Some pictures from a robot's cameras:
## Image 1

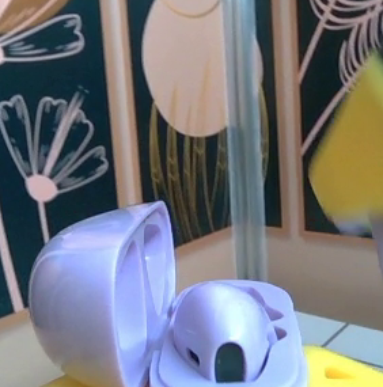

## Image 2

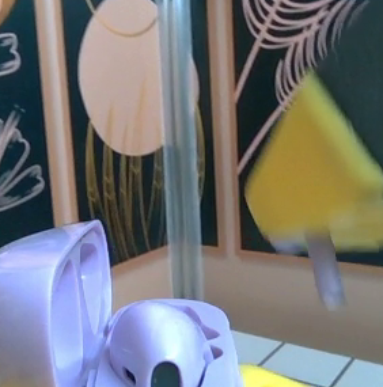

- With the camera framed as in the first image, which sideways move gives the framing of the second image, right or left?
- right
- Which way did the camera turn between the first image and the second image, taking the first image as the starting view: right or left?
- right
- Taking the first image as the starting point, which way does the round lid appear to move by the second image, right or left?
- left
